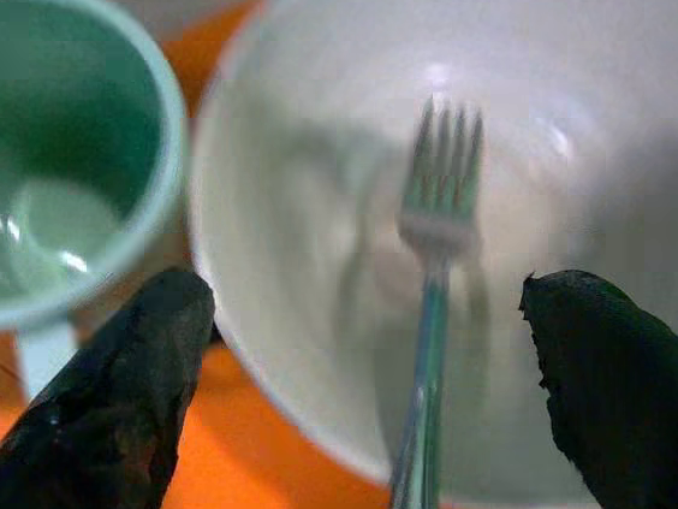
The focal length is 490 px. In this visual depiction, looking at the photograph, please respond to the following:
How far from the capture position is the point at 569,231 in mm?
178

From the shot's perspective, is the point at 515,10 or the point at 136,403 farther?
the point at 515,10

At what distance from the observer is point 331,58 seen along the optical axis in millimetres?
165

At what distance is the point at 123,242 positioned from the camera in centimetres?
12.1

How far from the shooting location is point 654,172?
170 mm

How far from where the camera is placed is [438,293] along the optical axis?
0.159 metres

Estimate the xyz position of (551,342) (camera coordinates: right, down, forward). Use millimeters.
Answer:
(40, 17, 92)

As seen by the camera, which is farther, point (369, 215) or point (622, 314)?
point (369, 215)

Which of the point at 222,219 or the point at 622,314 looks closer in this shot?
the point at 622,314

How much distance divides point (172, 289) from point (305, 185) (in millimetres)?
92

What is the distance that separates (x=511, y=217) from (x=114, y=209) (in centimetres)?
15.1

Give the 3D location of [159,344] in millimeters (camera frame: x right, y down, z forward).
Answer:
(-28, 14, 74)

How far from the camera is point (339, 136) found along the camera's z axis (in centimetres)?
17.8

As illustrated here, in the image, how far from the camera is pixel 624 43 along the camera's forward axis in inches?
6.43

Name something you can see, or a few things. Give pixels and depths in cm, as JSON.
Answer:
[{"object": "metal fork", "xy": [433, 326], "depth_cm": 15.1}]

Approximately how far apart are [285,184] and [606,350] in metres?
0.115

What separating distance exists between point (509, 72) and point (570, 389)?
133 millimetres

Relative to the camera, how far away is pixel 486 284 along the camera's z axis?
0.563ft
